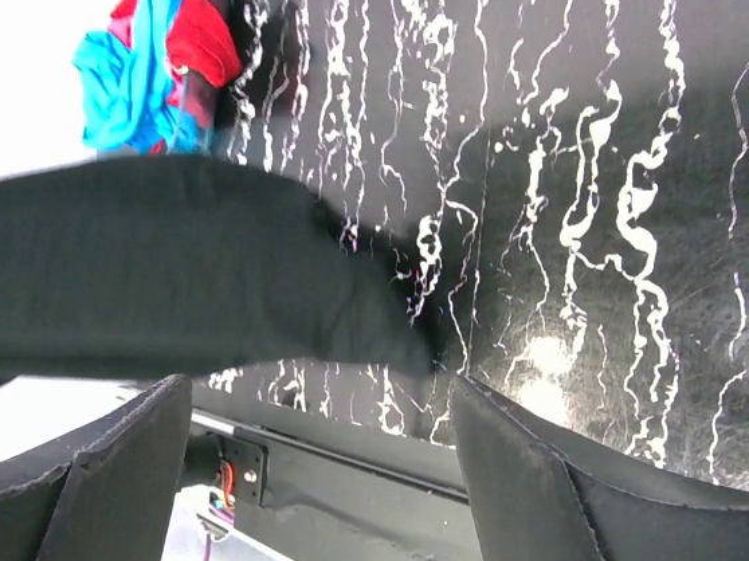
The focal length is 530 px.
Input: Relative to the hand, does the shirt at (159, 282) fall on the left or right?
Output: Left, I think.
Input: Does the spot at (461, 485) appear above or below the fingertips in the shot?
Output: In the shot, the spot at (461, 485) is below the fingertips.
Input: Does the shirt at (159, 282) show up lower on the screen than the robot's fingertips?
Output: No.
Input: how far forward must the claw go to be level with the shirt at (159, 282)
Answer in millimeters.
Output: About 181 mm.
